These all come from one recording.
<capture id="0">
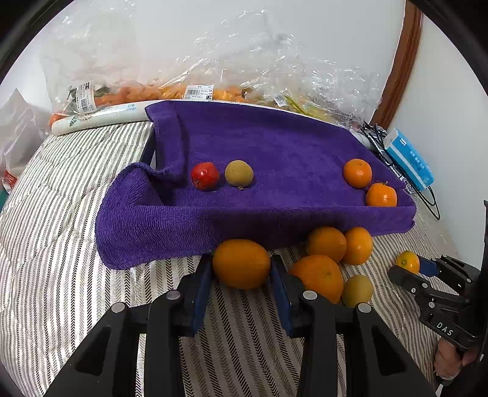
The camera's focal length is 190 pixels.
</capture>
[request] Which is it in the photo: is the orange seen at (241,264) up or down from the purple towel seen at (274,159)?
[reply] Down
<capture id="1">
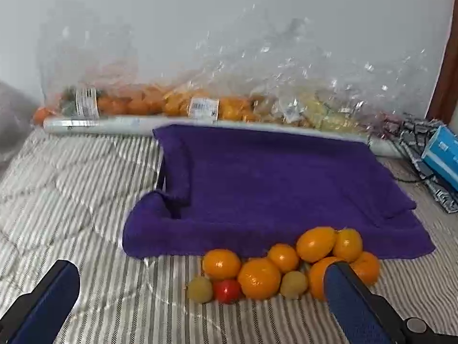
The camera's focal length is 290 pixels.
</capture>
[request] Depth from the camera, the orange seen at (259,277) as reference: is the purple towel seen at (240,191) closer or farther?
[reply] Farther
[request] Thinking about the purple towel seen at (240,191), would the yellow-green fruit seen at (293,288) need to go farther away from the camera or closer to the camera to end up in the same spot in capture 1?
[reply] Farther
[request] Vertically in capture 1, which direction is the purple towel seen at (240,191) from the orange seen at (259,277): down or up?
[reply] Up
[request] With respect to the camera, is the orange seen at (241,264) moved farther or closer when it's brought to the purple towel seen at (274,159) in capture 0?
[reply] Farther
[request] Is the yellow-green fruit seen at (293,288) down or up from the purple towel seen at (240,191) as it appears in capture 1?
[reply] Down
